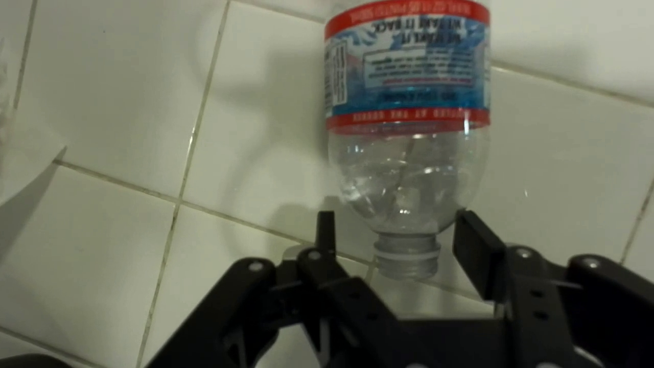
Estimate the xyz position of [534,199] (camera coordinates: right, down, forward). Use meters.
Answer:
(0.097, 0.006, 0.179)

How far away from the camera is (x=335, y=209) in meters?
0.19

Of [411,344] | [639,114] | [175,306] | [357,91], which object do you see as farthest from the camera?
[175,306]

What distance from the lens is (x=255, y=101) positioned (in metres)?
0.20

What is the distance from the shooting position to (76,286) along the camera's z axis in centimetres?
21.7

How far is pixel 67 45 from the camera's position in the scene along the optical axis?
0.21 m

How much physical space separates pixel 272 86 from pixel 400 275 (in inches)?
4.45

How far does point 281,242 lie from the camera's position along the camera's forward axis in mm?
198

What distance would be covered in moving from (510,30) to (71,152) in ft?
0.79

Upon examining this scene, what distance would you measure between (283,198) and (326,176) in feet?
0.09

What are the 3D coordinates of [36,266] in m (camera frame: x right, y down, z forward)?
(-0.172, 0.047, 0.220)

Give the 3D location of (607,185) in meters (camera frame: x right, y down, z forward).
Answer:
(0.128, -0.001, 0.173)

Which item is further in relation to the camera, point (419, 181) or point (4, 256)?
point (4, 256)

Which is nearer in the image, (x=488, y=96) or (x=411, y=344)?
(x=411, y=344)

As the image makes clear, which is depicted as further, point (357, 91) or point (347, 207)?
point (347, 207)

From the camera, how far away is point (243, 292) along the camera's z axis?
4.05 inches

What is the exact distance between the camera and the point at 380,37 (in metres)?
0.12

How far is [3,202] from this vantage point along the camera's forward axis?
20.0 cm

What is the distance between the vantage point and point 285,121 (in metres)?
0.19

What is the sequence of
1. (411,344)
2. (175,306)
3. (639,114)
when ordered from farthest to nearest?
(175,306)
(639,114)
(411,344)

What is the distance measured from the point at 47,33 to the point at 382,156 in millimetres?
205

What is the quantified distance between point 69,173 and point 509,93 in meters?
0.24
